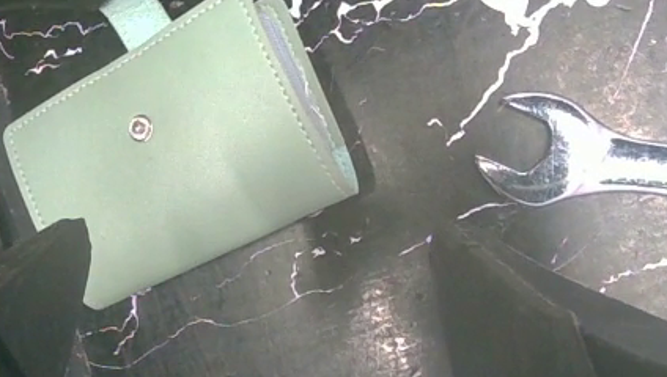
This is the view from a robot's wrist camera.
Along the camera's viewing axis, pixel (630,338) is 80 millimeters out.
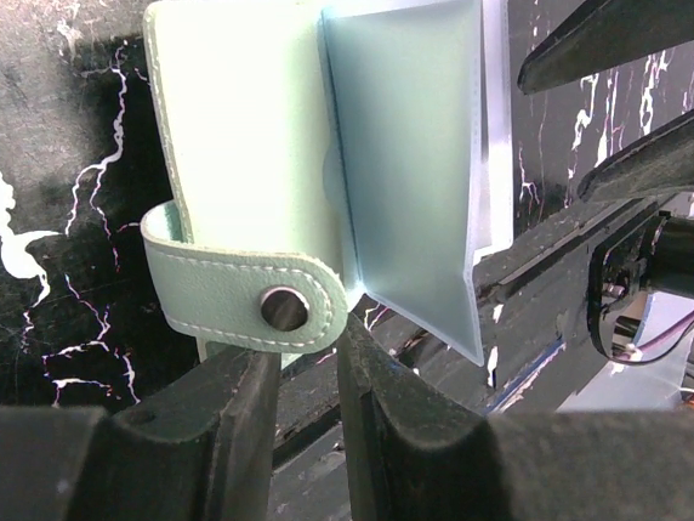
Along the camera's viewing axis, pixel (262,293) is 100 millimeters out.
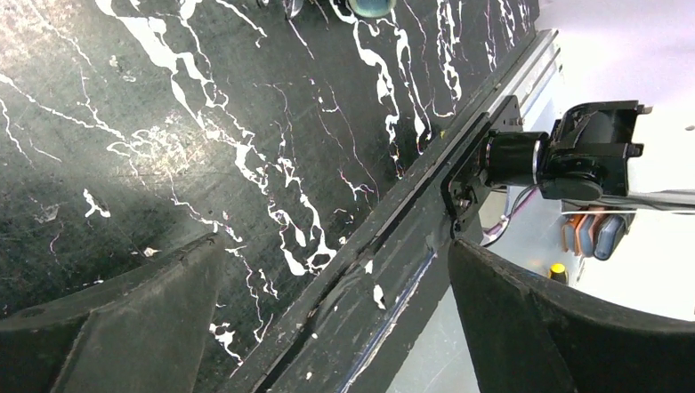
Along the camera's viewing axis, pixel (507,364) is 97 millimeters out.
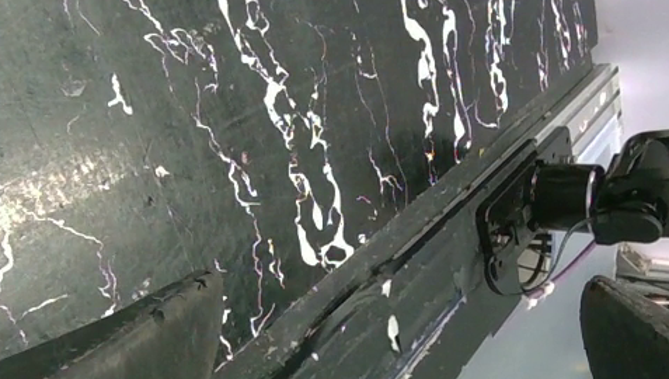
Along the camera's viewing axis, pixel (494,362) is 516 millimeters out.
